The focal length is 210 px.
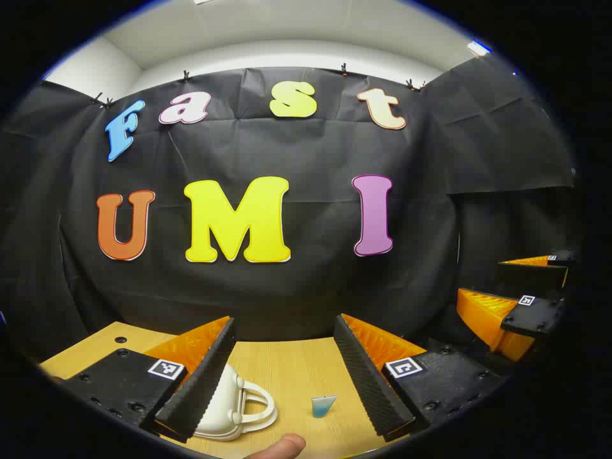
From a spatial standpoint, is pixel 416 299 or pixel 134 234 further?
pixel 416 299

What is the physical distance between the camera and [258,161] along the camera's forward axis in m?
0.62

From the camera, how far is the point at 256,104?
2.038ft

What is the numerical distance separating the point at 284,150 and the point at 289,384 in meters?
0.81

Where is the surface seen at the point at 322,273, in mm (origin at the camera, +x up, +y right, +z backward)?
(-161, 56, -634)

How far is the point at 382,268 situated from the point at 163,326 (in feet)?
2.81

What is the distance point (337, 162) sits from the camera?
658 mm

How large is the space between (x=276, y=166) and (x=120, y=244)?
0.69 m

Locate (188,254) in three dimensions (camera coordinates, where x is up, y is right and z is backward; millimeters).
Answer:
(-93, -381, -573)

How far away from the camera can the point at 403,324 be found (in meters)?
0.65

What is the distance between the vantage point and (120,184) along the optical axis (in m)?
0.53

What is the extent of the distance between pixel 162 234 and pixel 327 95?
888mm

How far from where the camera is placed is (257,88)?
62.0 centimetres

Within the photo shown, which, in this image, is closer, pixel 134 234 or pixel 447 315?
pixel 134 234

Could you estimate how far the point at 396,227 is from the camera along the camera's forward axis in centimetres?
66.4

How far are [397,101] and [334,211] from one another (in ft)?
2.21

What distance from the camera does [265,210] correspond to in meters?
0.61

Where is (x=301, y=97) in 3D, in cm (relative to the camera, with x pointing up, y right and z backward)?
(59.9, -0.6, -64.5)

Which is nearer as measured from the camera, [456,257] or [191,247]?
[191,247]

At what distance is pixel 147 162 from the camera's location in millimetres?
556
